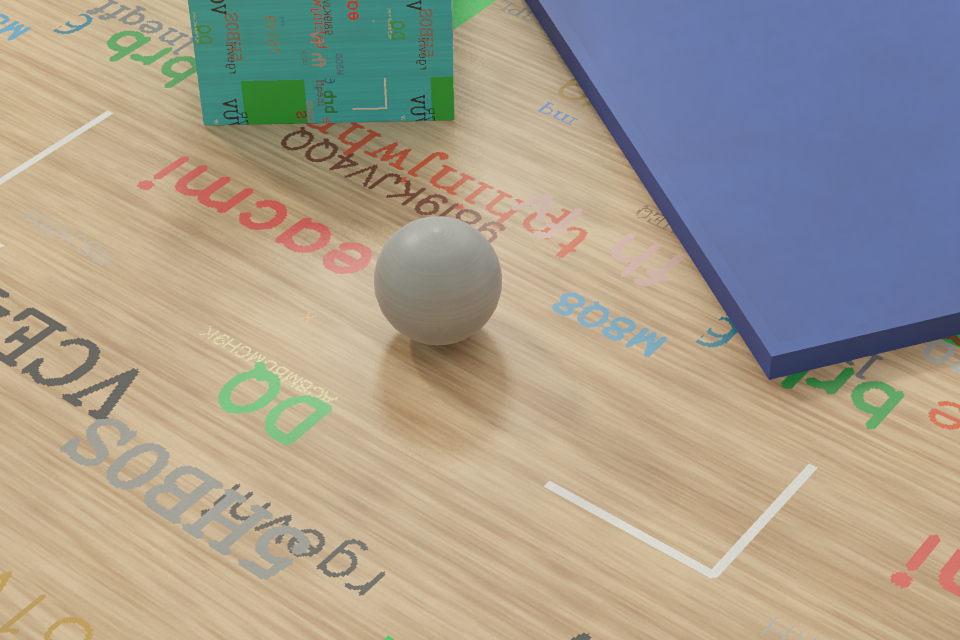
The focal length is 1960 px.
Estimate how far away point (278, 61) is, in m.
0.74
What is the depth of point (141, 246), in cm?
70.1
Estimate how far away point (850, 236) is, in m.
0.70
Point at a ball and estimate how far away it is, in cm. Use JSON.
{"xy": [438, 280], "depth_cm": 63.0}
